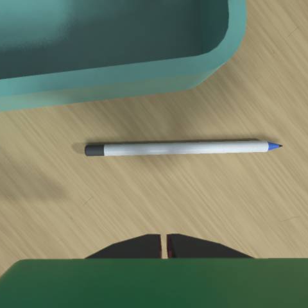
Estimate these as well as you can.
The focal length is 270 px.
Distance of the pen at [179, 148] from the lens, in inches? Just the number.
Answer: 7.1
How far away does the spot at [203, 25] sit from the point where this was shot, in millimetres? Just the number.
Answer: 172
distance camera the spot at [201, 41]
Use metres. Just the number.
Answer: 0.178
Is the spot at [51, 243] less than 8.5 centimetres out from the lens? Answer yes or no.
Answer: No
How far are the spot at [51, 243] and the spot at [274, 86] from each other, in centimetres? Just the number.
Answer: 19.0
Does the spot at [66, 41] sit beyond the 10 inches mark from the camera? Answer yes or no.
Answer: No
